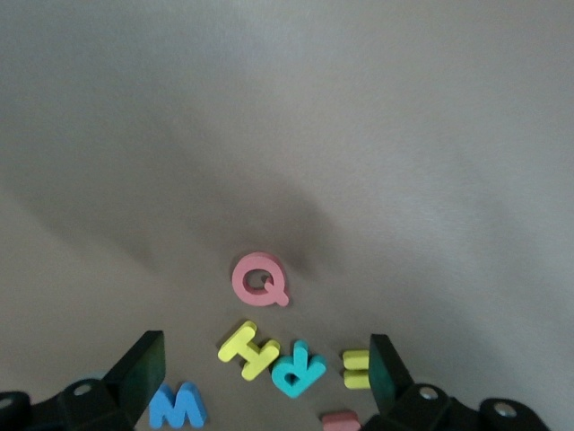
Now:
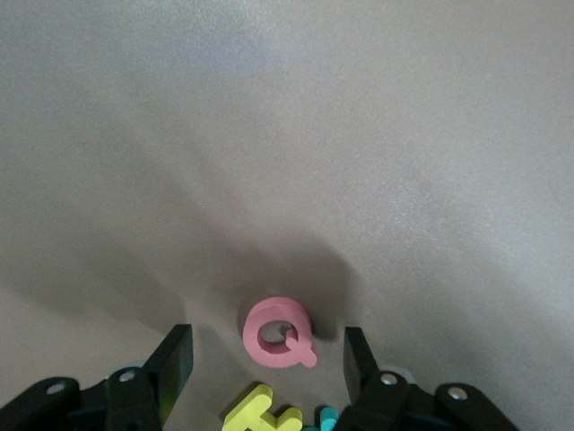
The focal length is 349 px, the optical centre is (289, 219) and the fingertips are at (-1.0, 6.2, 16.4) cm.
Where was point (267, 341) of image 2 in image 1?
[251, 285]
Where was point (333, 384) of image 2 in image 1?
[303, 321]
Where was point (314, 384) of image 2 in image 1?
[287, 320]
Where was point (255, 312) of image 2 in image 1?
[240, 263]
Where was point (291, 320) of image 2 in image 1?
[268, 269]
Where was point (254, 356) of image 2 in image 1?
[240, 297]
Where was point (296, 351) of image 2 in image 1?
[272, 293]
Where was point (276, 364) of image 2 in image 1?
[257, 303]
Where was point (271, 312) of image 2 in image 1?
[252, 263]
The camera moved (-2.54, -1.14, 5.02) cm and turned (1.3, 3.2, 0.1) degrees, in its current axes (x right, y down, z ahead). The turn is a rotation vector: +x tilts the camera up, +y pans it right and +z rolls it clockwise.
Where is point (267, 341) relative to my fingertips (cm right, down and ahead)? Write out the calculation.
In image 1: (251, 285)
Lens distortion: small
With the camera's turn undone = (251, 285) rotated by (-1.3, -3.2, -0.1) degrees = (231, 294)
Parallax in y = 294 - 341 = -47 px
Pixels from centre = 294 - 219 = 75 px
Depth = (focal length · move down - pixels from centre · move ahead) / parallax = (349 · (-1.14) - 75 · 5.02) / (-47) = (-397.86 - 376.5) / (-47) = -774.36 / (-47) = 16.5 cm
Right of the camera = (x - centre x) · depth / focal length = (267 - 289) · 16.5 / 349 = -1.0 cm
Down from the camera = (y - centre y) · depth / focal length = (341 - 219) · 16.5 / 349 = 5.8 cm
From the fingertips = (right, down, depth) - fingertips = (-1.0, 5.8, 16.5) - (-1.0, 6.2, 16.4) = (0.0, -0.4, 0.1) cm
Between the fingers? yes
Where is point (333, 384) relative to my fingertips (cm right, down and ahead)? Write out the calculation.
In image 1: (303, 321)
Lens distortion: small
With the camera's turn undone = (303, 321) rotated by (-1.3, -3.2, -0.1) degrees = (284, 330)
Parallax in y = 330 - 384 = -54 px
Pixels from centre = 330 - 219 = 111 px
Depth = (focal length · move down - pixels from centre · move ahead) / parallax = (349 · (-1.14) - 111 · 5.02) / (-54) = (-397.86 - 557.22) / (-54) = -955.08 / (-54) = 17.7 cm
Right of the camera = (x - centre x) · depth / focal length = (333 - 289) · 17.7 / 349 = 2.2 cm
Down from the camera = (y - centre y) · depth / focal length = (384 - 219) · 17.7 / 349 = 8.4 cm
From the fingertips = (right, down, depth) - fingertips = (2.2, 8.4, 17.7) - (-1.0, 6.2, 16.4) = (3.2, 2.2, 1.3) cm
Between the fingers? no
